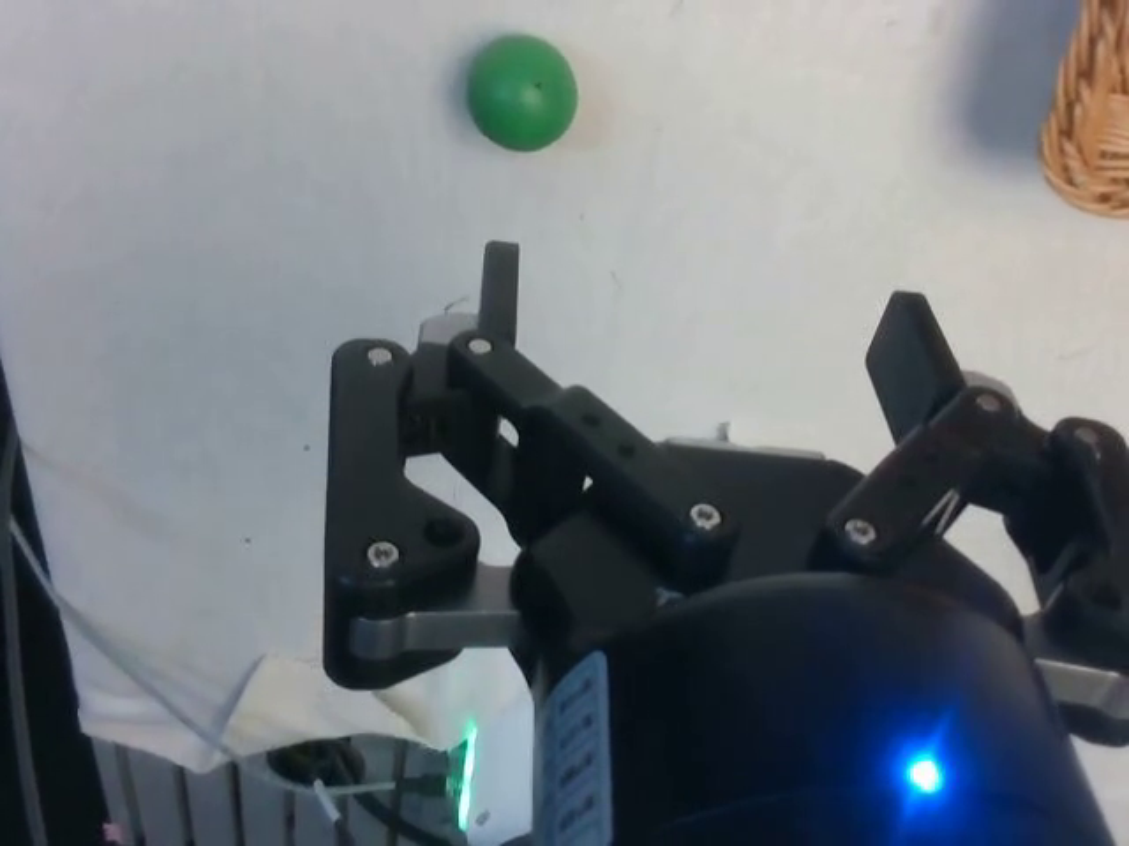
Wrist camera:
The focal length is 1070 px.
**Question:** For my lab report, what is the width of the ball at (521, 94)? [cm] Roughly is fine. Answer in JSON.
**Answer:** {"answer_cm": 4}

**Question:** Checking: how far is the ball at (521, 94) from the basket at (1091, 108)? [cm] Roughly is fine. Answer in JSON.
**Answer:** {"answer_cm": 20}

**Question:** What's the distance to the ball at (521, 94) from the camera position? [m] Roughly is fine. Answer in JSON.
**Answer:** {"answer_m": 0.41}

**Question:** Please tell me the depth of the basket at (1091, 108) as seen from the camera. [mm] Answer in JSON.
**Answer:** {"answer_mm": 382}

